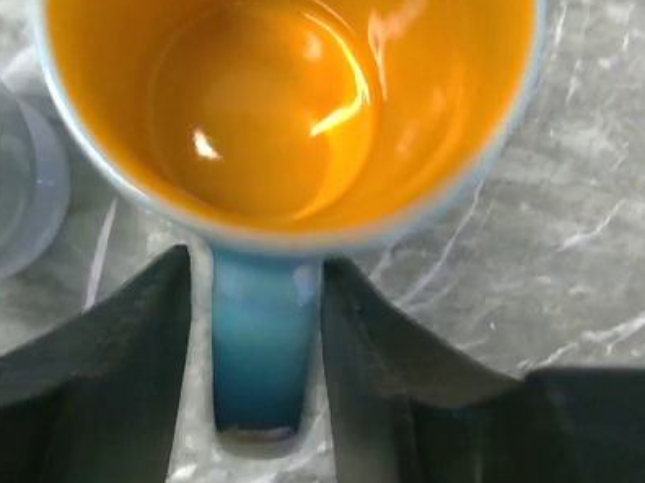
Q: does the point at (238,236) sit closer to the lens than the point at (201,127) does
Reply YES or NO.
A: YES
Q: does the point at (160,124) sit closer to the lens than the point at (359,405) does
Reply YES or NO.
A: NO
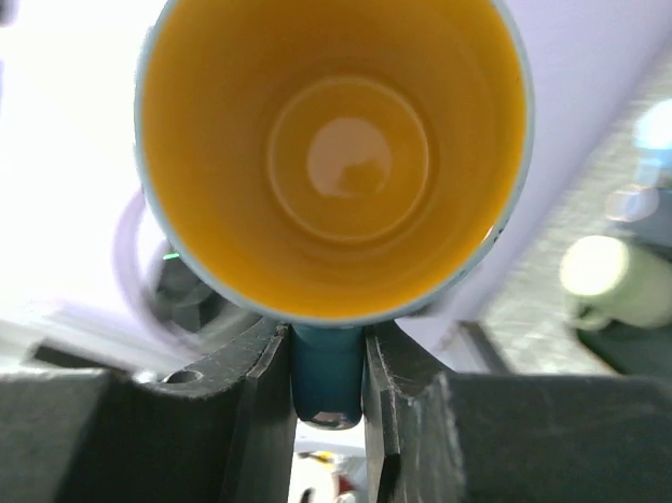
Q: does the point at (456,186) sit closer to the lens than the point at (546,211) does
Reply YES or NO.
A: YES
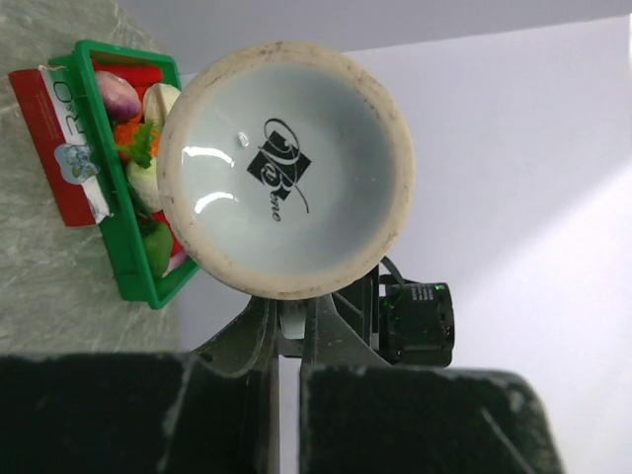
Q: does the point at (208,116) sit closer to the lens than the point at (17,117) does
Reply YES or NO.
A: YES
